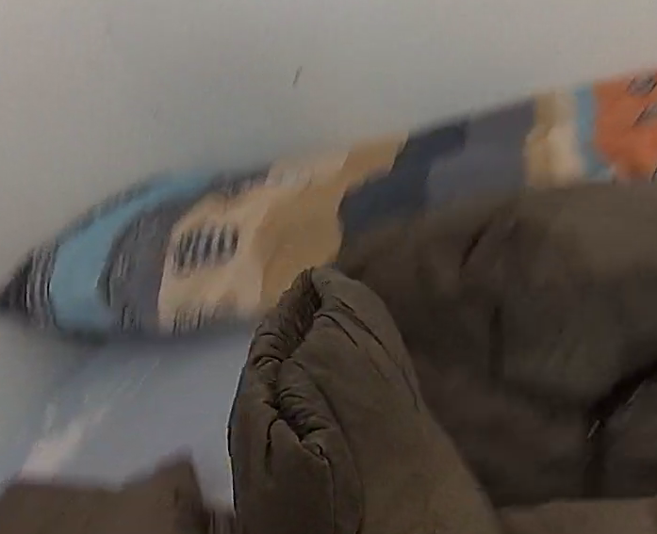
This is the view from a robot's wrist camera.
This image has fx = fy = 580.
**Question:** Kindly provide the distance between the spot at pixel x=405, y=213 and the spot at pixel x=484, y=88. I need it in meters. Digits only.
**Answer:** 0.447

**Question:** Along the optical axis, what's the offset from the spot at pixel x=405, y=213 to the spot at pixel x=11, y=397? I need it in meters. Digits only.
**Answer:** 0.270

**Question:** Along the viewing direction, how far away is the spot at pixel x=195, y=225? I need it in meters. Digits only.
**Answer:** 0.749

